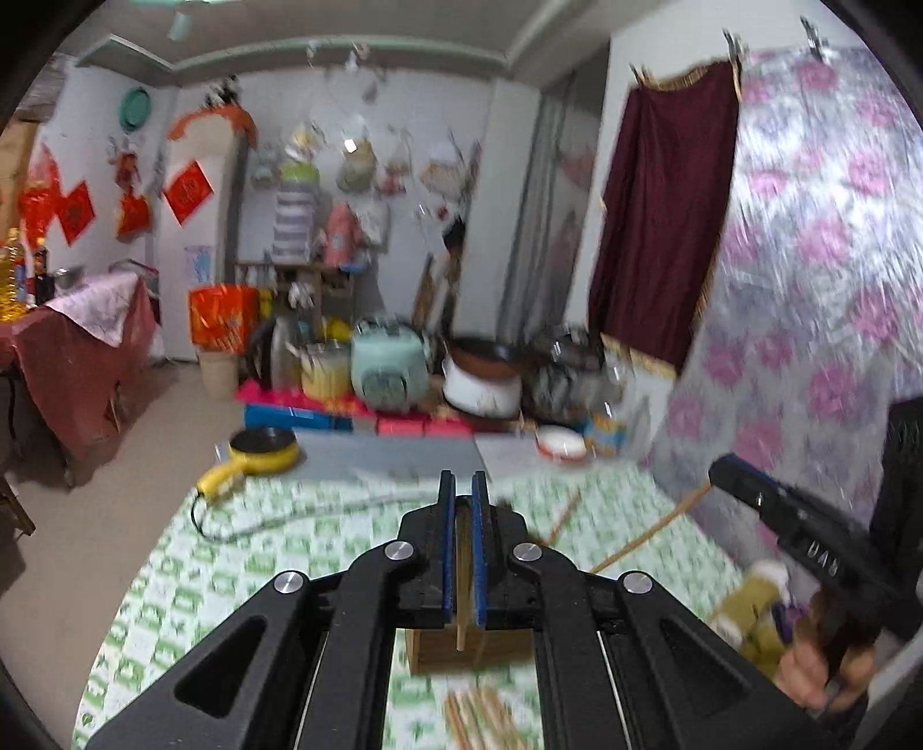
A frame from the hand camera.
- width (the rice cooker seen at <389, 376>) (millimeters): 199
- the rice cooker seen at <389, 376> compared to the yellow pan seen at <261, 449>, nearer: yellow pan
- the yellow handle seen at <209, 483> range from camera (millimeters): 467
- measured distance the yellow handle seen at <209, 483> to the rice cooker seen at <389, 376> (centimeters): 50.9
